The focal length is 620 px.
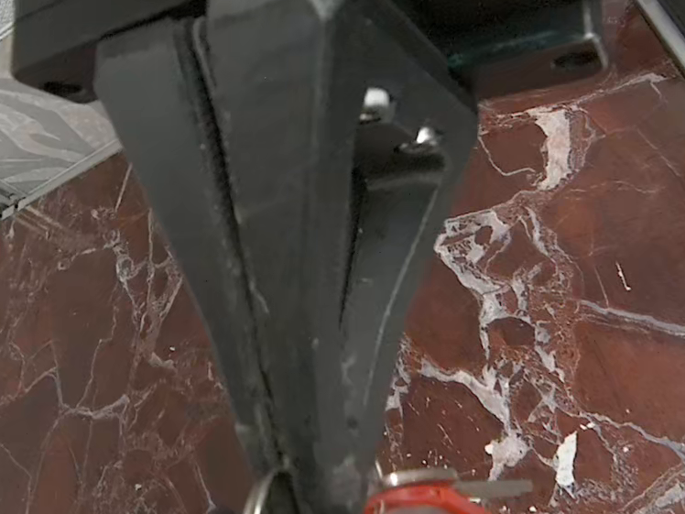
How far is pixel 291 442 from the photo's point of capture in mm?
96

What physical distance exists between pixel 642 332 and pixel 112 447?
1.333 ft

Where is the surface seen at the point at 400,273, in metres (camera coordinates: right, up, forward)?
(0.010, -0.002, 0.117)

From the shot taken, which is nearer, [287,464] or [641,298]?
[287,464]

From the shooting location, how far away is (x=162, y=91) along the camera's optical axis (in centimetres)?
9.1

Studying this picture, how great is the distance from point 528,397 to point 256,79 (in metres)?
0.344

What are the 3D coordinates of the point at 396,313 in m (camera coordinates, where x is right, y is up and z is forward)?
(0.009, -0.009, 0.116)

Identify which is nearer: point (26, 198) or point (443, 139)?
point (443, 139)

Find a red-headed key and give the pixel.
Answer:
(422, 504)

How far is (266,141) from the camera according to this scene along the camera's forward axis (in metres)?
0.084

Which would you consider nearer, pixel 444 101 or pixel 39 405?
pixel 444 101

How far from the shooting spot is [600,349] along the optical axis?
381mm

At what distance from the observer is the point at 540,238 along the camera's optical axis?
420mm

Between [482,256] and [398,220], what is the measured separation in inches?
12.71

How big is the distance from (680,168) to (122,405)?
0.452 metres

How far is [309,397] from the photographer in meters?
0.094

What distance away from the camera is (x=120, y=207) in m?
0.629

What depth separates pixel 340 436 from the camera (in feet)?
0.332
